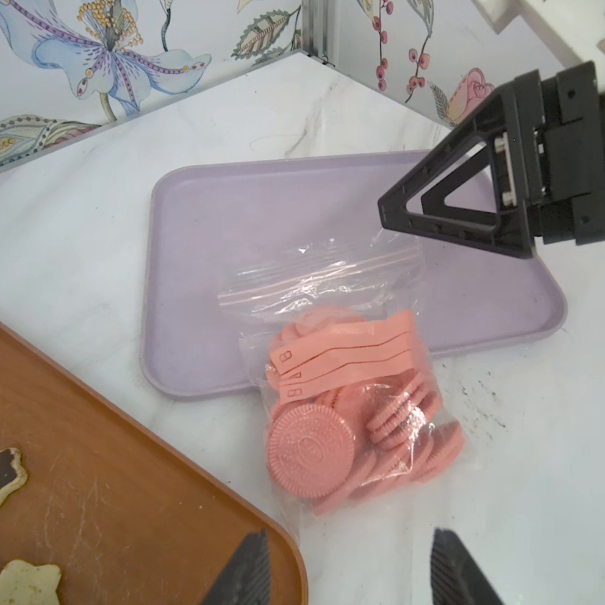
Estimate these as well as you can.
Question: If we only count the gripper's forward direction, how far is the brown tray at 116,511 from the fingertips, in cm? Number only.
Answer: 8.9

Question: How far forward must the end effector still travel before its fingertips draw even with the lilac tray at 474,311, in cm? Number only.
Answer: 22.2

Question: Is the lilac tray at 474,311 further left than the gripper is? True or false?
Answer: false

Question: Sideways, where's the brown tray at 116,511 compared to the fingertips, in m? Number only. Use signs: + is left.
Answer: 0.124

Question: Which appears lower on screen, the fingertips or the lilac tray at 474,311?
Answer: the fingertips

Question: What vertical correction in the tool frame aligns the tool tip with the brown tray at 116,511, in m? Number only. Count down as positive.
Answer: 0.092

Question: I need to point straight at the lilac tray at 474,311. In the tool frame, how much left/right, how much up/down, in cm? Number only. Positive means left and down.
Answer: (-9.3, 4.6)

